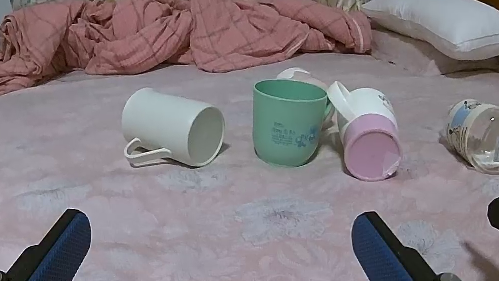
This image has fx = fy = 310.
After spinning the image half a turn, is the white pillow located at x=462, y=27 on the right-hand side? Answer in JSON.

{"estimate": "no"}

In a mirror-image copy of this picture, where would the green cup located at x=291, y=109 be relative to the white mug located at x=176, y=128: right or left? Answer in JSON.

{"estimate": "left"}

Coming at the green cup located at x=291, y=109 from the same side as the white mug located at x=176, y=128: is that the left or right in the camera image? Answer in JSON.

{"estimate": "left"}

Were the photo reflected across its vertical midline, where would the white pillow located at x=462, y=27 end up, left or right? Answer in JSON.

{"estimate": "left"}

